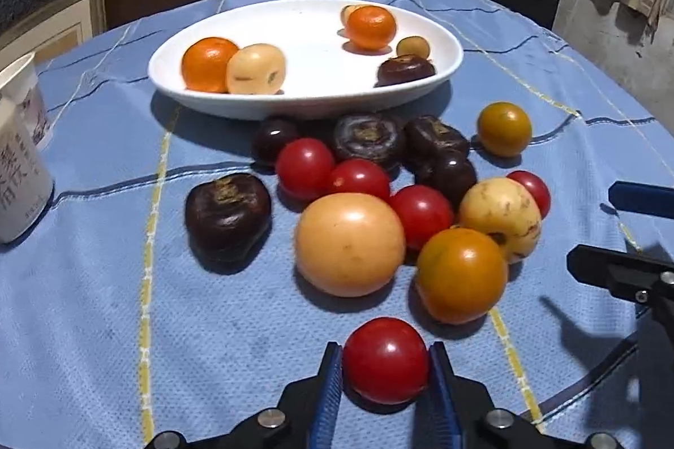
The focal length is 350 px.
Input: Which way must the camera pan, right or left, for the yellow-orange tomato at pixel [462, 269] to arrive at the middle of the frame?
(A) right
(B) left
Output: A
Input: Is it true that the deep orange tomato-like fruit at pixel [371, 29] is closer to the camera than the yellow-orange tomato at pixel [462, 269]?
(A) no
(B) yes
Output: A
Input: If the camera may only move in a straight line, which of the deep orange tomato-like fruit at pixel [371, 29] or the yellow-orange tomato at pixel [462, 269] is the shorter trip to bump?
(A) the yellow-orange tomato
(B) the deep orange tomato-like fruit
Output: A
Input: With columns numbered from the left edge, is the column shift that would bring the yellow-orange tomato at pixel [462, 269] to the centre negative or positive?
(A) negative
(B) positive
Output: A
